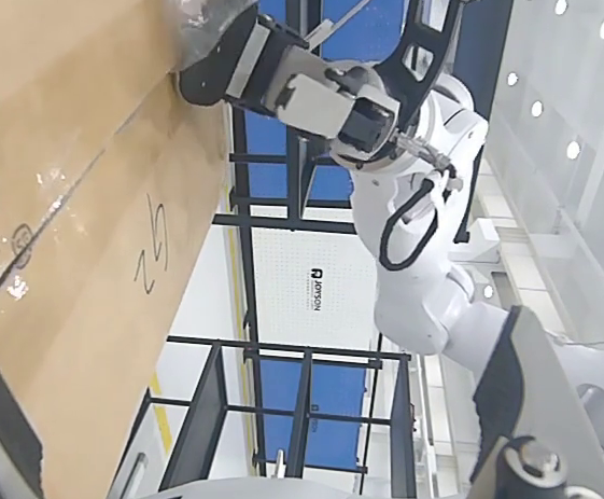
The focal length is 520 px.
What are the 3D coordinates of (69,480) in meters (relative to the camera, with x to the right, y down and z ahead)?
(-0.080, 0.079, 0.165)

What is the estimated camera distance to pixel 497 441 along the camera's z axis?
0.275 ft

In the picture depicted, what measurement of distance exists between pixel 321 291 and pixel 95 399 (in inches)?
138.82

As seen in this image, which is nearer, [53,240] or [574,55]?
[53,240]

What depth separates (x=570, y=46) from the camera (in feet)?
18.222

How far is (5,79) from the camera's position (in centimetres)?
12.6

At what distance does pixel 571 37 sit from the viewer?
5.530 metres

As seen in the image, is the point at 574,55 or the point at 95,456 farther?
the point at 574,55

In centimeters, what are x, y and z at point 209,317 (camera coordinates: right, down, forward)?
(-53.8, 39.4, 296.0)

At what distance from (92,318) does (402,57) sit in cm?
26.3

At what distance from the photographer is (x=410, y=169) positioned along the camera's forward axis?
0.368 meters

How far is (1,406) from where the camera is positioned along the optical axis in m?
0.084

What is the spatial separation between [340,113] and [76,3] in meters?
0.159

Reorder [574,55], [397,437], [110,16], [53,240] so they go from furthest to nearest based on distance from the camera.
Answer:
[574,55] → [397,437] → [110,16] → [53,240]

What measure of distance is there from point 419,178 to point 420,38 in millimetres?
89

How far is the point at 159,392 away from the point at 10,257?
7.760 feet

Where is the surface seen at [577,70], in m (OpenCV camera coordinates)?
(2.727, -1.766, 5.400)

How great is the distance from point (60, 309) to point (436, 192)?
260 millimetres

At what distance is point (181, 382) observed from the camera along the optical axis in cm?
252.7

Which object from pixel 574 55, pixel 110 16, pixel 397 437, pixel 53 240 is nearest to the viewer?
pixel 53 240

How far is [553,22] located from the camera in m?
5.647

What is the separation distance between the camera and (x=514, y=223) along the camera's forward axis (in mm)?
6030
